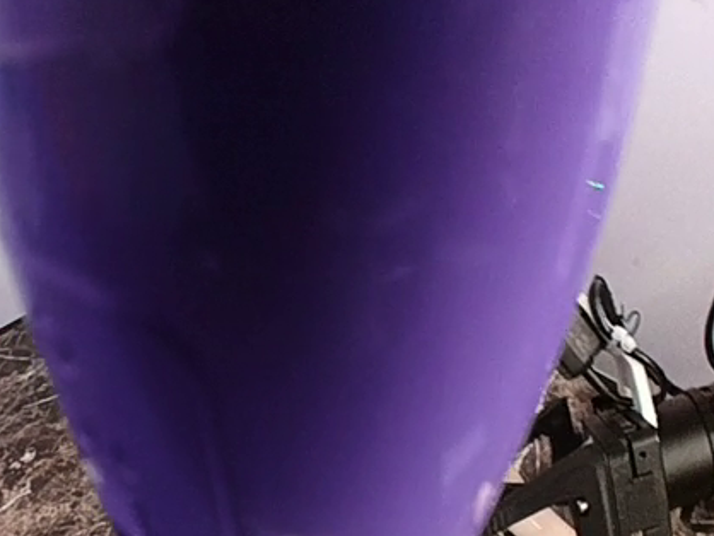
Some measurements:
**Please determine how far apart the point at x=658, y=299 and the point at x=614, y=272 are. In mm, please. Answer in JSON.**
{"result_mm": 59}

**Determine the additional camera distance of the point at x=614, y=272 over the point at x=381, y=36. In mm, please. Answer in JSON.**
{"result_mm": 577}

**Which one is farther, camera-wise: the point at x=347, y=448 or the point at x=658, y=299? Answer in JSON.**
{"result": "point at x=658, y=299"}

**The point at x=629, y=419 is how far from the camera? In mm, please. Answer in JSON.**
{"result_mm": 251}

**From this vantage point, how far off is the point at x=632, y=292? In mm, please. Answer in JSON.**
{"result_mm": 606}

